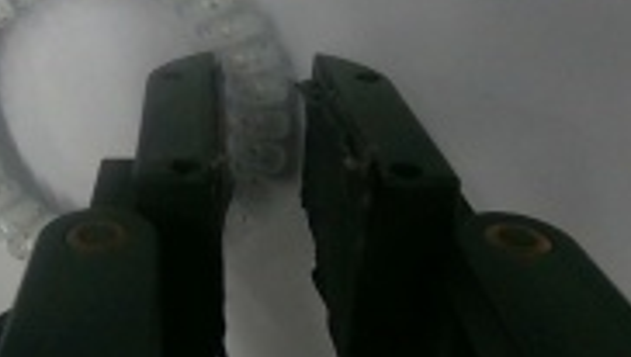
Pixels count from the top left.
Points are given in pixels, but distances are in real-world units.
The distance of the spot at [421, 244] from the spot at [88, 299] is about 0.033 m.
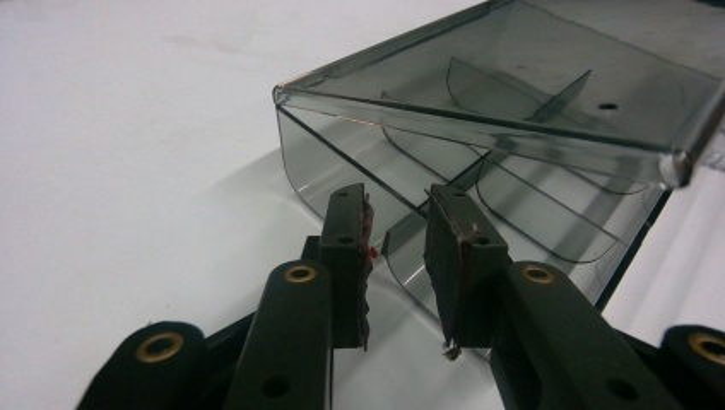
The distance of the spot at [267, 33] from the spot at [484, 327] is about 0.261 m.
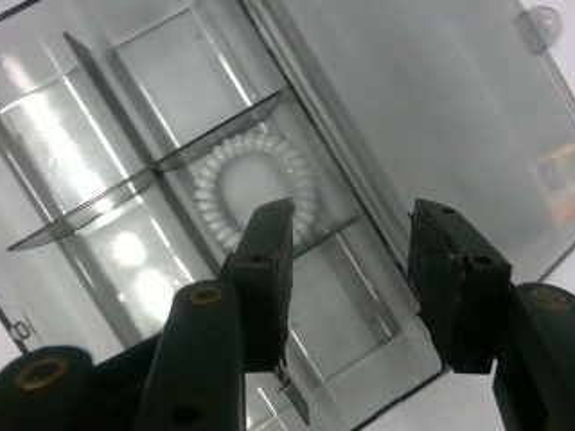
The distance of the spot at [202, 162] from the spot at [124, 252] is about 0.052 m.
